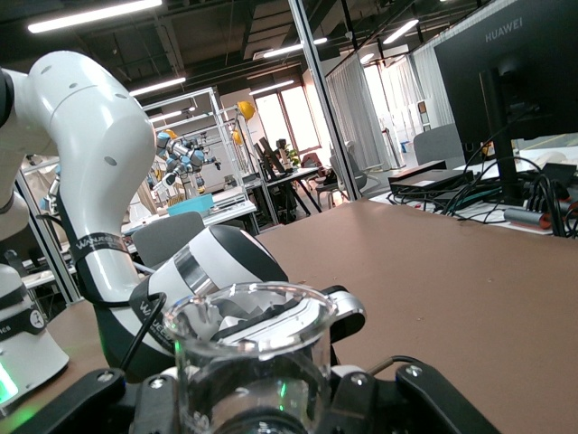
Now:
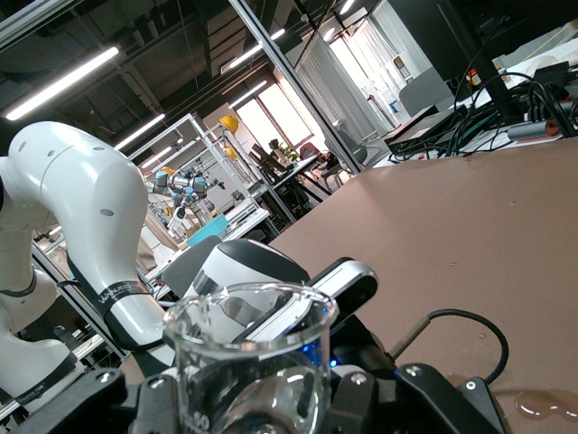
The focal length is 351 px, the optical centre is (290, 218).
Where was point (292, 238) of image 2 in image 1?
[273, 241]
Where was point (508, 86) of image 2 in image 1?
[518, 169]
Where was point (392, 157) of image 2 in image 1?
[391, 197]
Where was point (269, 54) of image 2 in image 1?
[307, 57]
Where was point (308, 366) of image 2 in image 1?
moved
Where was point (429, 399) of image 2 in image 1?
on the gripper
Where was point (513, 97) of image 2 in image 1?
[519, 180]
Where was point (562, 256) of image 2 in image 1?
[521, 345]
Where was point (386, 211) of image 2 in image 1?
[370, 246]
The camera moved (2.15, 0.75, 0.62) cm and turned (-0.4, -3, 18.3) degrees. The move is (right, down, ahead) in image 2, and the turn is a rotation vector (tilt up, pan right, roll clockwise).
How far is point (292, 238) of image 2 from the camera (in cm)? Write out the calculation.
Match in image 1: (273, 241)
Lens distortion: small
Without the rotation = (273, 241) rotated by (0.4, 3, -18.3) degrees = (299, 240)
Shift in x = 299 - 292 = 7 px, too small to triangulate
Estimated depth ~ 121.2 cm
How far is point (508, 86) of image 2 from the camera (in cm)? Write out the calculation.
Match in image 1: (518, 169)
Lens distortion: small
Without the rotation = (518, 169) rotated by (0.4, 3, -18.3) degrees = (516, 90)
Shift in x = 516 - 508 = 8 px, too small to triangulate
Estimated depth ~ 97.0 cm
